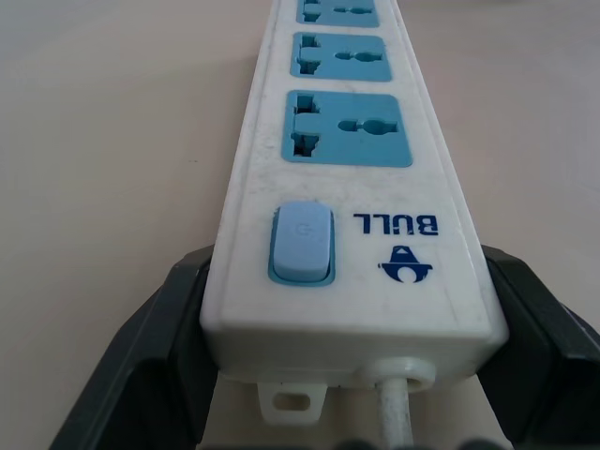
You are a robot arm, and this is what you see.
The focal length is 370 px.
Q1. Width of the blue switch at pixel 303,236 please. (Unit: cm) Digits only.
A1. 1.1

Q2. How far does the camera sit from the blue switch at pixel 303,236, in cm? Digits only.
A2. 7.2

